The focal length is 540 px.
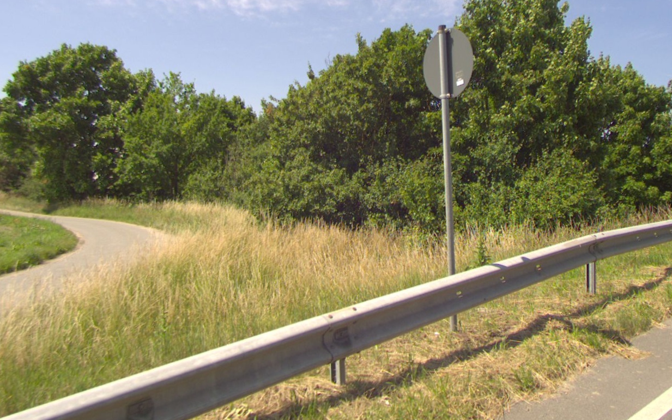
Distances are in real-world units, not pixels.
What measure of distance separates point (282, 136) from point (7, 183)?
114ft

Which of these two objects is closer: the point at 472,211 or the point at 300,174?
the point at 472,211

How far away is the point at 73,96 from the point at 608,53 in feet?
107

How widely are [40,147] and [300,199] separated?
1292 inches

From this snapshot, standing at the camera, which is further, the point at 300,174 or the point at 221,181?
the point at 221,181

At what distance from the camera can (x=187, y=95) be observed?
34487 mm

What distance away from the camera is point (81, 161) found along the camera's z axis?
35.7 metres

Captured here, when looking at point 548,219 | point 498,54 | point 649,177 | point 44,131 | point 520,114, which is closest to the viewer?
point 548,219

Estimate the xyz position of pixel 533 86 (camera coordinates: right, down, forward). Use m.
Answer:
(6.73, -4.07, 18.30)

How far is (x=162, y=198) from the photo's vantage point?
33.6m

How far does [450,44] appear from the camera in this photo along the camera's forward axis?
467 centimetres

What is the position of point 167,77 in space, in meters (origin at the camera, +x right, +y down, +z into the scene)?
(-10.77, -8.15, 33.85)

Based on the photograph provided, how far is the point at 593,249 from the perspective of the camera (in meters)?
6.19

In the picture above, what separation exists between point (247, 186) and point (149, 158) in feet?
51.1

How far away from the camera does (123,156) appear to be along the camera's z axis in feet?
122

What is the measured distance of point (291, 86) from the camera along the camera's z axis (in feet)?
74.4

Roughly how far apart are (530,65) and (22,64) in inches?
1348

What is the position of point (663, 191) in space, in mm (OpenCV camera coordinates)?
(16395, -903, 27281)

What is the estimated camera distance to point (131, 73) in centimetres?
3846

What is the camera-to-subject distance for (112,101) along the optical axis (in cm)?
3835

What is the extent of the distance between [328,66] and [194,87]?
16.2m

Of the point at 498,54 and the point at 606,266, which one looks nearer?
the point at 606,266

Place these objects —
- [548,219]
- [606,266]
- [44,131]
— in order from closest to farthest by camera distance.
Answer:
[606,266] → [548,219] → [44,131]
